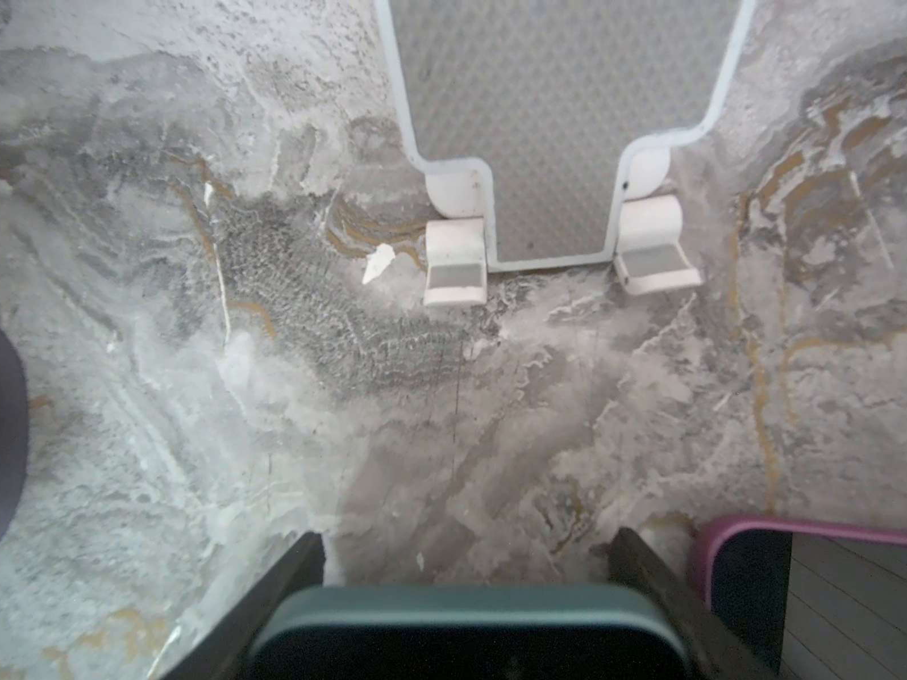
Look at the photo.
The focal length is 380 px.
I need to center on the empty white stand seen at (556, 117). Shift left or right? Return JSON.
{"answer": "right"}
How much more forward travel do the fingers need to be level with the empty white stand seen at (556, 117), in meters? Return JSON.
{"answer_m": 0.026}
